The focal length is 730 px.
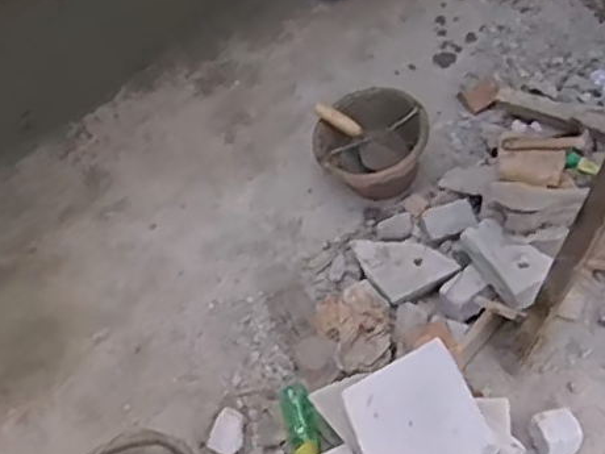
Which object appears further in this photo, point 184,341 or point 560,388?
point 184,341

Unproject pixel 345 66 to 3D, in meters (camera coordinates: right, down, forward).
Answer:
(0.127, -0.455, 2.120)

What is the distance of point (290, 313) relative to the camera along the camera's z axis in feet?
5.373

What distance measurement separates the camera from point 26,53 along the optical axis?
76.76 inches

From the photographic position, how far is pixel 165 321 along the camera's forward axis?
1.684m

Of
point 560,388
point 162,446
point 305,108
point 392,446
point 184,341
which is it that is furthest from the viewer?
point 305,108

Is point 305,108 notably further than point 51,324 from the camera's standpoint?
Yes

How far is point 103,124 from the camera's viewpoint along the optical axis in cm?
211.2

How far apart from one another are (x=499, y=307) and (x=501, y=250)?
12.7cm

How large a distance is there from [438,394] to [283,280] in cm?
58.1

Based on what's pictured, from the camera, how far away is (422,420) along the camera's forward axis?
1200mm

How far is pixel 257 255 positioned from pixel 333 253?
186 millimetres

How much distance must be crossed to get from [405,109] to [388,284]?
0.427 m

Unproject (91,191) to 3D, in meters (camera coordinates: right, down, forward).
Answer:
(-0.527, -0.087, 1.968)

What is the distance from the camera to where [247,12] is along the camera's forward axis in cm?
224.2

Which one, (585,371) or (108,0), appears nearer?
(585,371)

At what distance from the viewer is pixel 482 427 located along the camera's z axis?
1.205 meters

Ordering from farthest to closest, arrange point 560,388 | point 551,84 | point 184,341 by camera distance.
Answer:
point 551,84, point 184,341, point 560,388

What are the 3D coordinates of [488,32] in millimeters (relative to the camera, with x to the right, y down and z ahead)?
(570, -594, 2216)

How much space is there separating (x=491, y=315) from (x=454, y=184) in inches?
16.53

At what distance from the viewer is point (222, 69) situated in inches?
87.09

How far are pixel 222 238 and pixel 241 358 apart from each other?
32.5cm

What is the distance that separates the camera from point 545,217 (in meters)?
1.559
